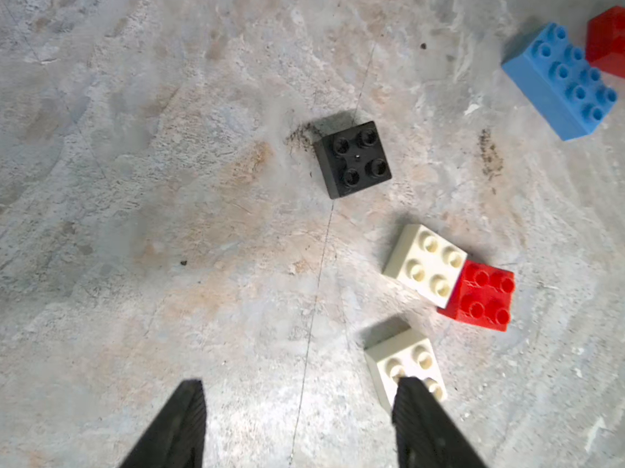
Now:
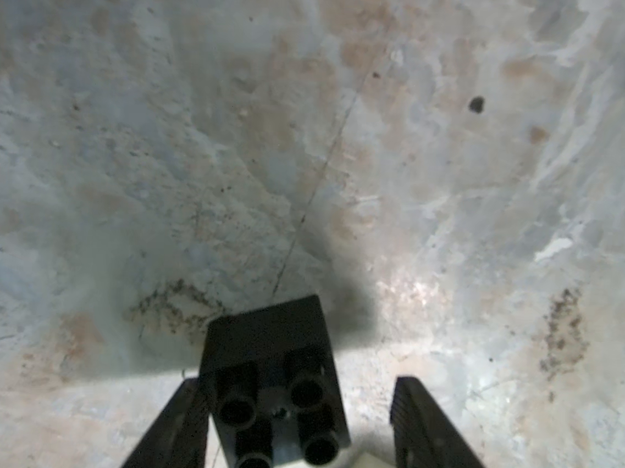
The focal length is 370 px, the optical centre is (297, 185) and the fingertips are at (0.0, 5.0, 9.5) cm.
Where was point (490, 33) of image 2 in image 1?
[422, 20]
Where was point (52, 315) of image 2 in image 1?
[251, 141]
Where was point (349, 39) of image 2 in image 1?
[370, 22]
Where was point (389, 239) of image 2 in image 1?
[398, 103]
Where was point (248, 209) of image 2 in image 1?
[336, 90]
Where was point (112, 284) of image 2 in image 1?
[279, 125]
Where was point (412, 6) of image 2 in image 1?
[391, 11]
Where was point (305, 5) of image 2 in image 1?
[353, 10]
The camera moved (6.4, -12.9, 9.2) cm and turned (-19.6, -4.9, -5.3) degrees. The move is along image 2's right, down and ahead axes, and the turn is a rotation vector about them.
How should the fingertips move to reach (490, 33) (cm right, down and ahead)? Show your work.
Same point in image 1: (422, 20)
Lens distortion: small, but non-square pixels can throw off triangulation
Depth ≈ 9.3 cm
Right of the camera ≈ 4.9 cm
Down from the camera ≈ -3.6 cm
Offset = (right, down, depth) − fingertips = (4.9, -3.6, 9.3) − (0.0, 5.0, 9.5) = (4.9, -8.6, -0.2) cm
If I closed now, would that point be between the fingertips? no
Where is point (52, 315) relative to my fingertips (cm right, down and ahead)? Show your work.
Same point in image 1: (251, 141)
Lens distortion: small
Corrected for the turn = (251, 141) rotated by (19.6, 4.9, 5.3) degrees = (291, -1)
Shift in y = -1 − 315 = -316 px
Pixels from centre = -1 − 185 = -186 px
Depth = (focal length × move down − pixels from centre × move ahead) / shift = (370 × (-12.9) − (-186) × 9.2) / (-316) = (-4773 − (-1711.2)) / (-316) = -3061.8 / (-316) = 9.7 cm
Right of the camera ≈ -6.4 cm
Down from the camera ≈ 3.2 cm
Offset = (right, down, depth) − fingertips = (-6.4, 3.2, 9.7) − (0.0, 5.0, 9.5) = (-6.4, -1.8, 0.2) cm
If I closed now, would that point be between the fingertips? no
